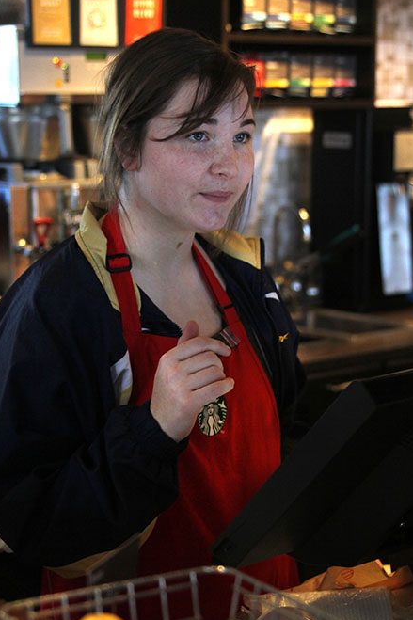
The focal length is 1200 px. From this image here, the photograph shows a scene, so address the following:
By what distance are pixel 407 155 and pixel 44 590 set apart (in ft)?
10.1

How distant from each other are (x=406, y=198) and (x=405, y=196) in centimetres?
2

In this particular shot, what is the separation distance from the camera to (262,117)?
4.79 metres

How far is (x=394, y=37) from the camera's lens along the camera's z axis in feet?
16.8

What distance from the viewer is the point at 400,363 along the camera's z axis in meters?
4.03

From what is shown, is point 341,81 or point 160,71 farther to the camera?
point 341,81

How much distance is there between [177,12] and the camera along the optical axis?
4049 millimetres

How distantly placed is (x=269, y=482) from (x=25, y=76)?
2.40 metres

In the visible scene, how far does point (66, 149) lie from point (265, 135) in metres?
1.23

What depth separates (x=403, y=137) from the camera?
4.67m

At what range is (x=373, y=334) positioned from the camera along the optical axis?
4.22 metres

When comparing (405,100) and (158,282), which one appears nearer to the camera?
(158,282)

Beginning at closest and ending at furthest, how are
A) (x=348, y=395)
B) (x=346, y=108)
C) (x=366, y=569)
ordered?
(x=348, y=395), (x=366, y=569), (x=346, y=108)

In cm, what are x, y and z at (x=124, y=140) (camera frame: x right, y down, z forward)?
(-12, -26, 185)

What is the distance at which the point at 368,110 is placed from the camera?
4.60 metres

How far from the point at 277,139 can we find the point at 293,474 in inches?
142

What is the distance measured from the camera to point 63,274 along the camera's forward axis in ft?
5.96

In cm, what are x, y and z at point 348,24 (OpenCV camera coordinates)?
(53, -107, 456)

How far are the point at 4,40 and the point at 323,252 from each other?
1.69m

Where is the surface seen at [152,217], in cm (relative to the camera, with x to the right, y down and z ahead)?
(-8, -14, 189)

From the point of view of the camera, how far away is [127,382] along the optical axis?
1.80 m

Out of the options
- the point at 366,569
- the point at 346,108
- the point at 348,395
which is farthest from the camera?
the point at 346,108

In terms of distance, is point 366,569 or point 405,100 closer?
point 366,569
